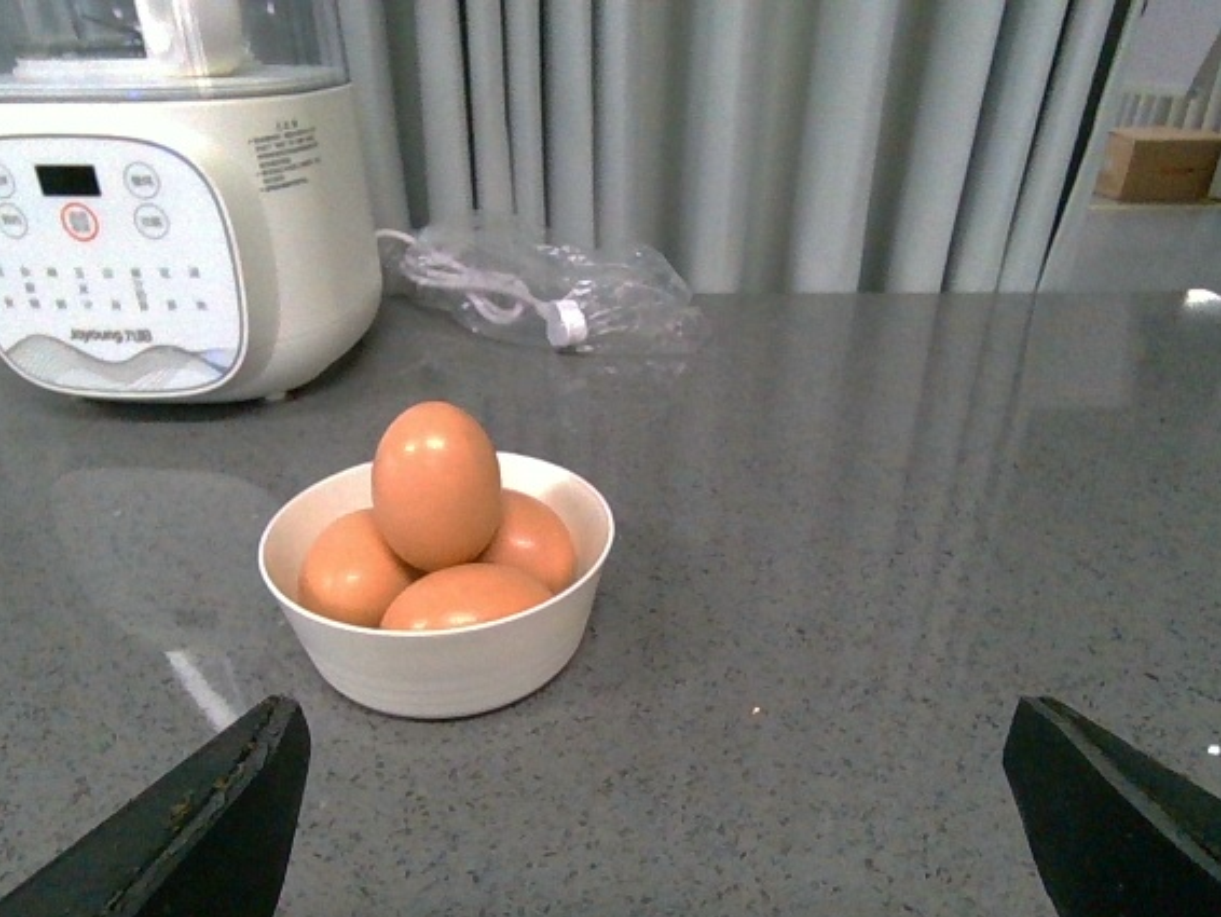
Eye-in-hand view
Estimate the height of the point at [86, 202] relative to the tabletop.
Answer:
12.4 centimetres
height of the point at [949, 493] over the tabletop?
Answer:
0.0 centimetres
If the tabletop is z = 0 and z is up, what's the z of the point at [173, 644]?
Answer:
0.0 centimetres
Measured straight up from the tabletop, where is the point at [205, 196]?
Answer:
12.5 centimetres
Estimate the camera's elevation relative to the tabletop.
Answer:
19.4 centimetres
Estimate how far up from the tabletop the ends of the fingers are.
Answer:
12.4 centimetres
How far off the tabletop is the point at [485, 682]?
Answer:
2.1 centimetres
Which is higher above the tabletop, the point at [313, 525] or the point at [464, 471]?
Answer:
the point at [464, 471]
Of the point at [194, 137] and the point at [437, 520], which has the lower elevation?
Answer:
the point at [437, 520]
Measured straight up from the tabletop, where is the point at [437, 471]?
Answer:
7.3 centimetres
